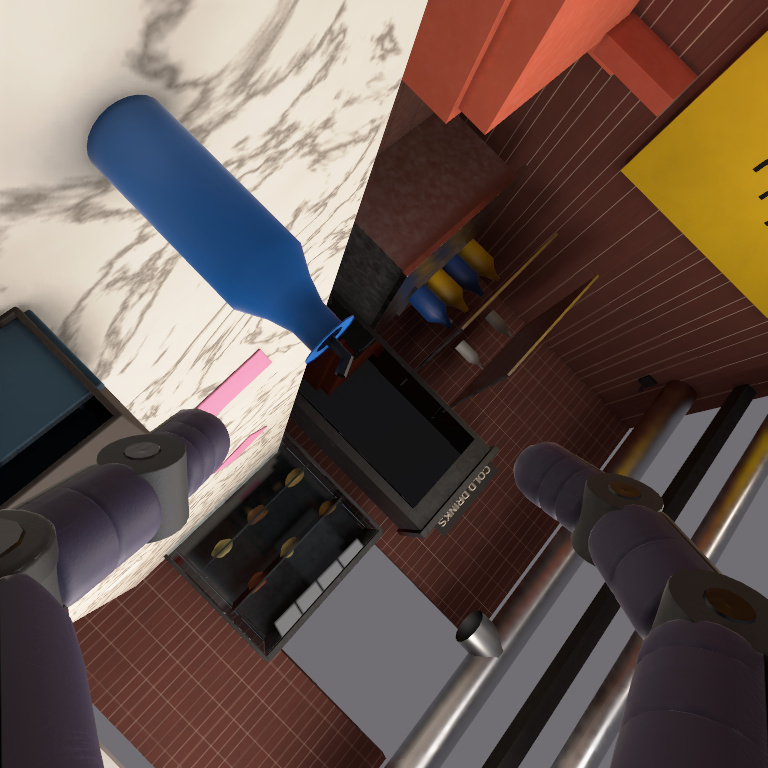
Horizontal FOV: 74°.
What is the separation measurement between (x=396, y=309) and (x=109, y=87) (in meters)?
3.891

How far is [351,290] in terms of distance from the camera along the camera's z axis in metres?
3.926

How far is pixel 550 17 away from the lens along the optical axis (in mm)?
1830

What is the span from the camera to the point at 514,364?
11.035 ft

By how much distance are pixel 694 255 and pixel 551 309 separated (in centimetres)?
102.8

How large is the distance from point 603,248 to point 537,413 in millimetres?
1738

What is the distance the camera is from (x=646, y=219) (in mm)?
3553

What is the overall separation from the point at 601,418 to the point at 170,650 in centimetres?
438.8

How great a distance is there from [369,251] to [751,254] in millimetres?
2378

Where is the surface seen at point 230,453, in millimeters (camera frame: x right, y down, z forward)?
(-579, 262, 1924)

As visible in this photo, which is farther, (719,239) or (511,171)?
(511,171)

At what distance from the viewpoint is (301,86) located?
44.0cm

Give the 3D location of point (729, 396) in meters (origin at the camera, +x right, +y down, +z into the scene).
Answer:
(2.676, 0.097, 3.951)

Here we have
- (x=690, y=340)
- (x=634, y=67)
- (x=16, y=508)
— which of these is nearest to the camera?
(x=16, y=508)

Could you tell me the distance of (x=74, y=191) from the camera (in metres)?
0.336

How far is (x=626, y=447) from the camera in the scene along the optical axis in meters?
4.096

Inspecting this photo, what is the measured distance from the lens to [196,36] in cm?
31.5

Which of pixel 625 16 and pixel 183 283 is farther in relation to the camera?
pixel 625 16

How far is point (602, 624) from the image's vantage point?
3.148 metres

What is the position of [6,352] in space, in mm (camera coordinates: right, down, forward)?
(-276, -23, 373)

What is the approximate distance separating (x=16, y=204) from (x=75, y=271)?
0.314ft

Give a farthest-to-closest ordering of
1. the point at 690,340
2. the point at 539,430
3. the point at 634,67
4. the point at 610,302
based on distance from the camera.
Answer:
the point at 539,430, the point at 610,302, the point at 690,340, the point at 634,67

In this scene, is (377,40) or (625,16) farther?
(625,16)
